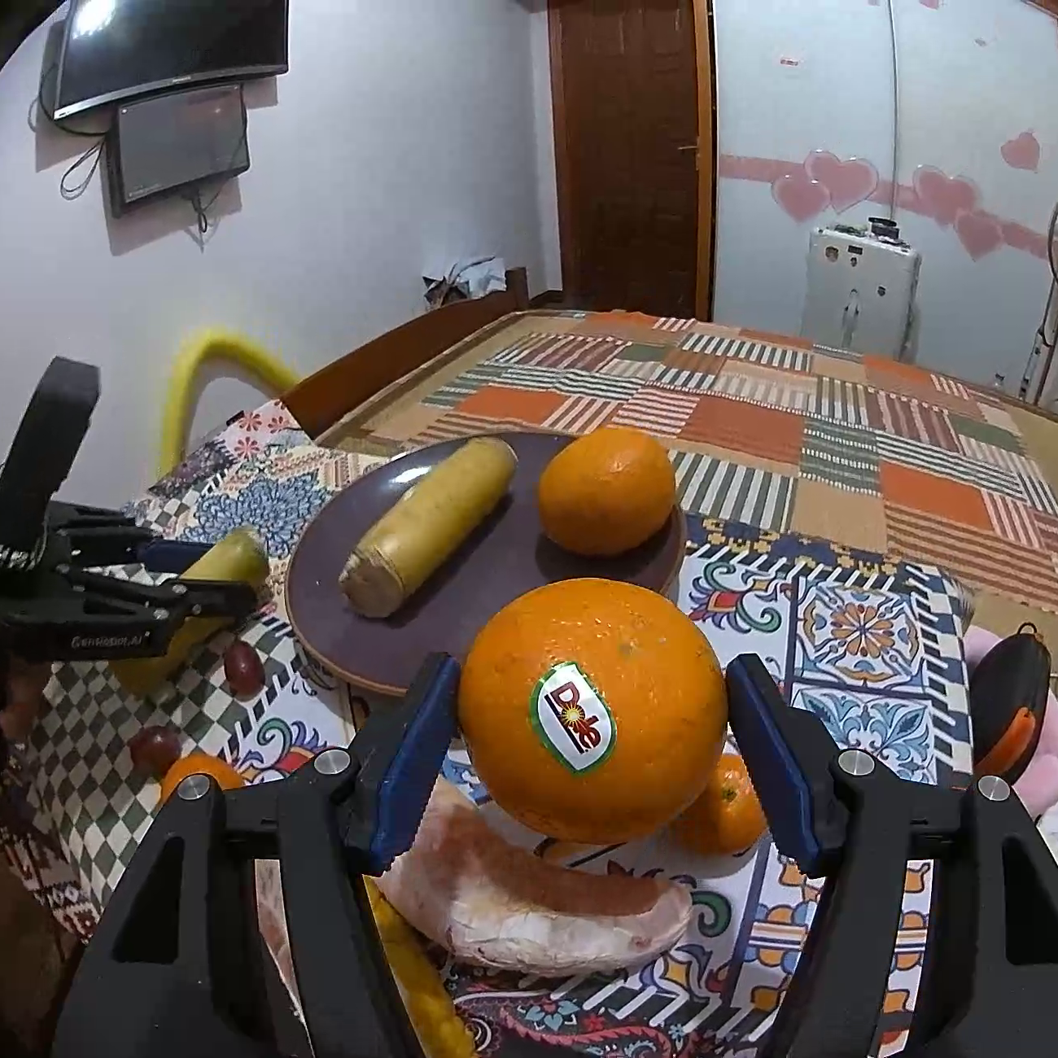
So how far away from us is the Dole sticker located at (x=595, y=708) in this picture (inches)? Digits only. 3.6
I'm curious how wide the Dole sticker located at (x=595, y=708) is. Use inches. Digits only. 0.6
